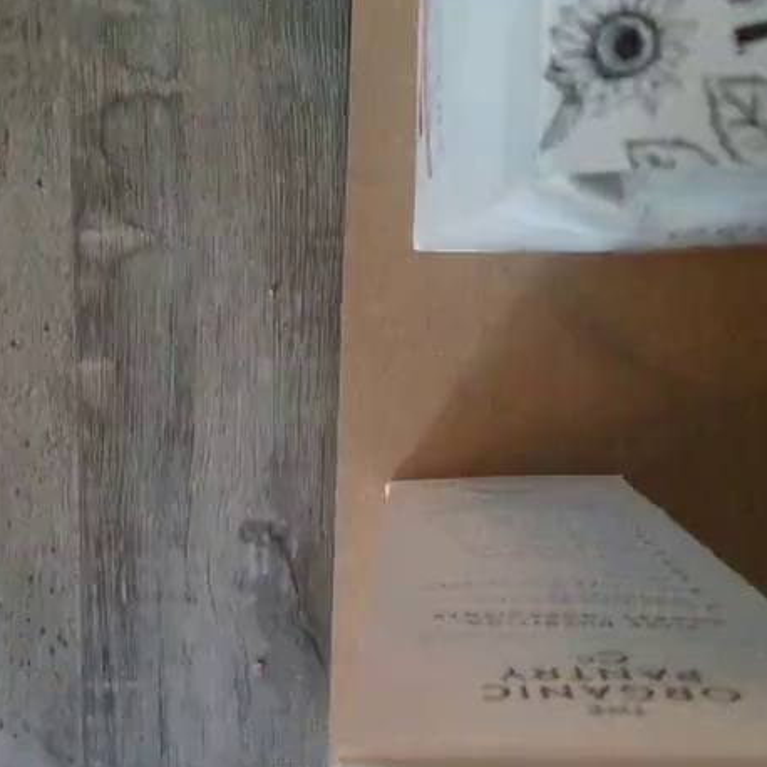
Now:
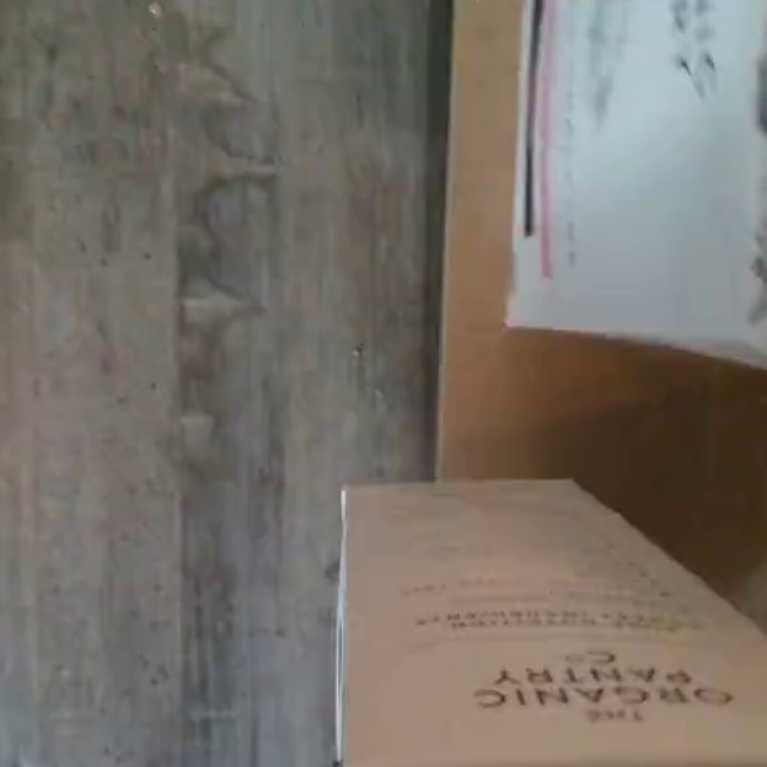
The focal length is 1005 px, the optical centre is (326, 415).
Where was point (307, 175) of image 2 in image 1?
[214, 93]
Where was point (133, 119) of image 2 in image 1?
[21, 30]
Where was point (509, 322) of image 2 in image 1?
[417, 246]
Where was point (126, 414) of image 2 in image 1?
[18, 358]
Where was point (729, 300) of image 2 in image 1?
[529, 126]
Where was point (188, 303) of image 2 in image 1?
[85, 236]
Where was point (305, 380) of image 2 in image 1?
[215, 323]
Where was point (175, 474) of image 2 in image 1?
[72, 425]
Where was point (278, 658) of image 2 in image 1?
[188, 626]
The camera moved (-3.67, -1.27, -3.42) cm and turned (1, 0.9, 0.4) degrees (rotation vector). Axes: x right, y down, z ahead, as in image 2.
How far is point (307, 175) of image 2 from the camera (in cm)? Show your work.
Same point in image 1: (214, 93)
Lens distortion: small
With the camera's turn undone = (214, 93) rotated by (-1, -0.9, -0.4) degrees = (196, 112)
Shift in x = 196 − 307 = -111 px
Pixels from centre = 196 − 326 = -130 px
Depth = (focal length × move right − pixels from centre × move ahead) ÷ shift = (1005 × (-3.67) − (-130) × (-3.42)) ÷ (-111) = (-3688.35 − 444.6) ÷ (-111) = -4132.95 ÷ (-111) = 37.2 cm
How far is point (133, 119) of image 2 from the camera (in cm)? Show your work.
Same point in image 1: (21, 30)
Lens distortion: small
With the camera's turn undone = (21, 30) rotated by (-1, -0.9, -0.4) degrees = (3, 50)
Shift in x = 3 − 133 = -130 px
Pixels from centre = 3 − 326 = -323 px
Depth = (focal length × move right − pixels from centre × move ahead) ÷ shift = (1005 × (-3.67) − (-323) × (-3.42)) ÷ (-130) = (-3688.35 − 1104.66) ÷ (-130) = -4793.01 ÷ (-130) = 36.9 cm
